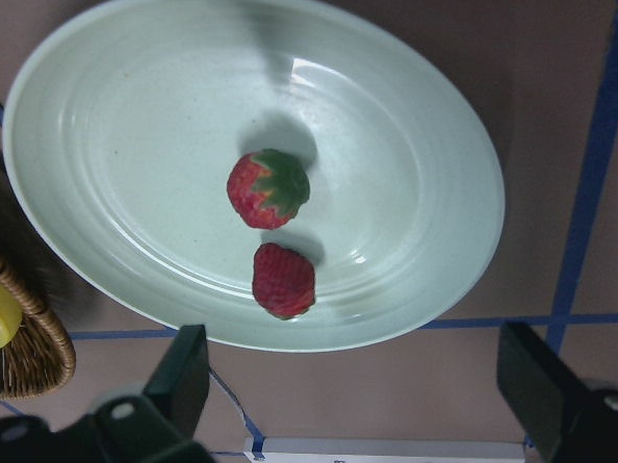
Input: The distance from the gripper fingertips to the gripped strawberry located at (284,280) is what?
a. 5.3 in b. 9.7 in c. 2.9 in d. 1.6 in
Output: c
